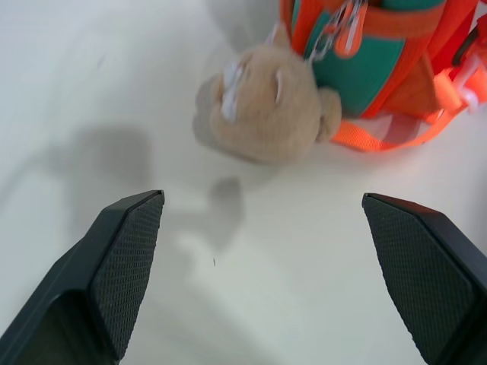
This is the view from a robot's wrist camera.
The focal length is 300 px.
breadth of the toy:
6.7 cm
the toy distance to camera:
16.6 cm
